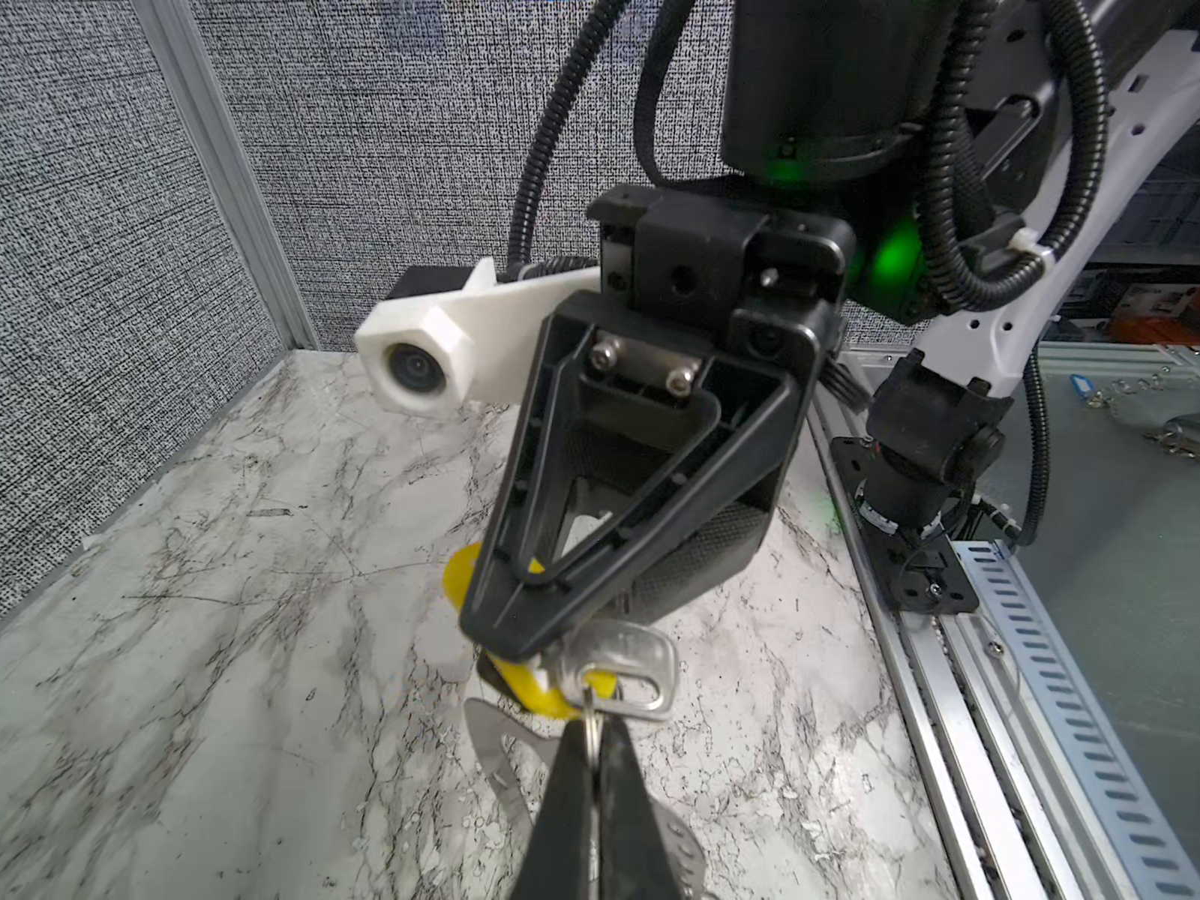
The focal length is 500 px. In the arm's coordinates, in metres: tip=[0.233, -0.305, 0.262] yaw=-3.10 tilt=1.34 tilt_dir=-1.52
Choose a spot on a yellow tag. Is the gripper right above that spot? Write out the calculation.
Yellow tag: pixel (541, 698)
Going straight down, the gripper lands at: (586, 753)
Offset right in the picture ≈ -0.009 m
Offset up in the picture ≈ 0.013 m
Picture right, in the arm's axes = (cos(yaw), sin(yaw)) = (cos(-3.10), sin(-3.10)) = (-0.999, -0.042)
Picture up, in the arm's axes = (-sin(yaw), cos(yaw)) = (0.042, -0.999)
Move = offset right · picture right + offset up · picture up = -0.009 · (-0.999, -0.042) + 0.013 · (0.042, -0.999) = (0.010, -0.013) m
Goal = tip + move = (0.233, -0.305) + (0.010, -0.013) = (0.243, -0.318) m
Distance to move = √(0.010² + (-0.013)²) = 0.016 m
Lined up (within 0.02 m)? 0.016 < 0.02, so yes
